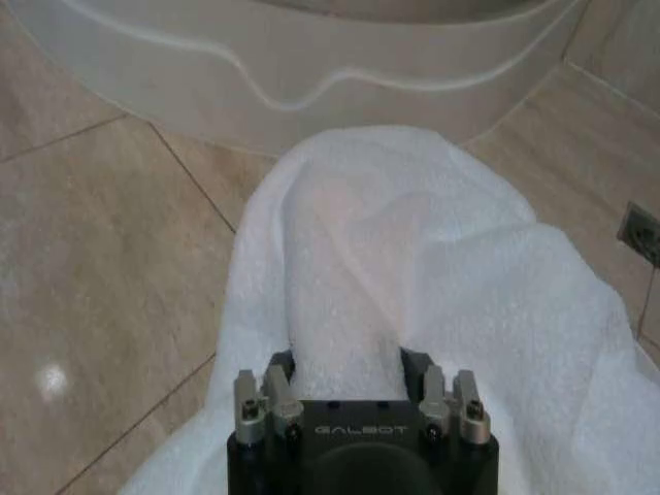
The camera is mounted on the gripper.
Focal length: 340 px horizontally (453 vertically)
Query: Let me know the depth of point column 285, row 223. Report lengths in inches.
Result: Approximately 9.6 in
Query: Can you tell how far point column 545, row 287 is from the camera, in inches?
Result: Approximately 7.7 in
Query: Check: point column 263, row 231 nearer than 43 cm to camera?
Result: Yes
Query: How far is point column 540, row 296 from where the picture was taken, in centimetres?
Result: Approximately 19.2 cm
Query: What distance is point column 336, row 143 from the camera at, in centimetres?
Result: Approximately 29.0 cm
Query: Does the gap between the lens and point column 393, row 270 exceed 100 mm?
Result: Yes
